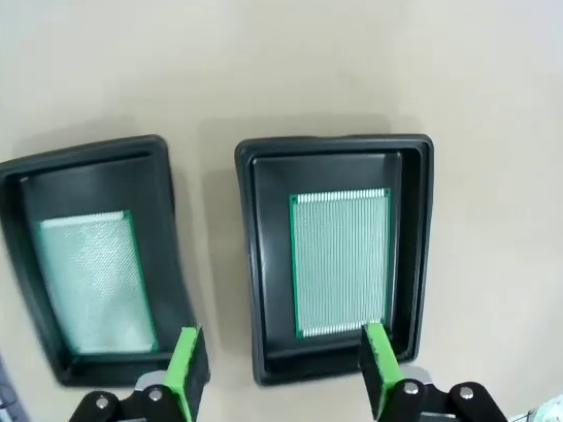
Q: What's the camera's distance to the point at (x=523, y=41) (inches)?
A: 10.6 inches
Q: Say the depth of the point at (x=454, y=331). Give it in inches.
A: 12.8 inches
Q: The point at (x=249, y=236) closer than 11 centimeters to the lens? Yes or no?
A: no
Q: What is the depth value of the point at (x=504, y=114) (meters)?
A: 0.282 meters
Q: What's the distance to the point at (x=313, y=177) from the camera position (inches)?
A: 10.5 inches
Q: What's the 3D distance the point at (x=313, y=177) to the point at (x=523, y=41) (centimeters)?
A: 24.3 centimeters
